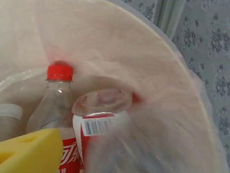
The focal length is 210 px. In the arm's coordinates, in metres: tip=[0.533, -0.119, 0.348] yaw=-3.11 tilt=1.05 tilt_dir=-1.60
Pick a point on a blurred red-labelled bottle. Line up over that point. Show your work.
Blurred red-labelled bottle: pixel (107, 127)
Spot straight below the gripper: (134, 170)
Offset right in the picture: about -0.029 m
Offset up in the picture: about 0.039 m
Picture right, in the arm's axes = (cos(yaw), sin(yaw)) = (cos(-3.11), sin(-3.11)) = (-1.000, -0.032)
Picture up, in the arm's axes = (-sin(yaw), cos(yaw)) = (0.032, -1.000)
Move = offset right * picture right + offset up * picture up = -0.029 * (-1.000, -0.032) + 0.039 * (0.032, -1.000) = (0.030, -0.038) m
Target = tip + move = (0.533, -0.119) + (0.030, -0.038) = (0.563, -0.157) m
Length of the move = sqrt(0.030^2 + (-0.038)^2) = 0.048 m
Lined up already (within 0.02 m)? 0.048 >= 0.02, so no
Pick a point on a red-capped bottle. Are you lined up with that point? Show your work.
Red-capped bottle: pixel (58, 89)
Spot straight below the gripper: (134, 170)
Offset right in the picture: about -0.092 m
Offset up in the picture: about 0.090 m
Picture right, in the arm's axes = (cos(yaw), sin(yaw)) = (cos(-3.11), sin(-3.11)) = (-1.000, -0.032)
Picture up, in the arm's axes = (-sin(yaw), cos(yaw)) = (0.032, -1.000)
Move = offset right * picture right + offset up * picture up = -0.092 * (-1.000, -0.032) + 0.090 * (0.032, -1.000) = (0.095, -0.087) m
Target = tip + move = (0.533, -0.119) + (0.095, -0.087) = (0.628, -0.206) m
Length of the move = sqrt(0.095^2 + (-0.087)^2) = 0.129 m
Lined up (within 0.02 m)? 0.129 >= 0.02, so no
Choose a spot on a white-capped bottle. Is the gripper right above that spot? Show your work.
White-capped bottle: pixel (5, 113)
Spot straight below the gripper: (134, 170)
Offset right in the picture: about -0.162 m
Offset up in the picture: about 0.070 m
Picture right, in the arm's axes = (cos(yaw), sin(yaw)) = (cos(-3.11), sin(-3.11)) = (-1.000, -0.032)
Picture up, in the arm's axes = (-sin(yaw), cos(yaw)) = (0.032, -1.000)
Move = offset right * picture right + offset up * picture up = -0.162 * (-1.000, -0.032) + 0.070 * (0.032, -1.000) = (0.164, -0.065) m
Target = tip + move = (0.533, -0.119) + (0.164, -0.065) = (0.697, -0.184) m
Length of the move = sqrt(0.164^2 + (-0.065)^2) = 0.176 m
Lined up (within 0.02 m)? 0.176 >= 0.02, so no
